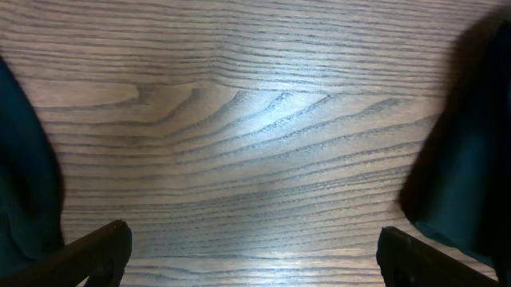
How far in front of the end effector tip, along its axis, is the black garment at (30, 235), in millimeters? Just the number. 41
How far left/right must the TCP travel to sit in line with the black garment at (30, 235), in millimeters? left by 132
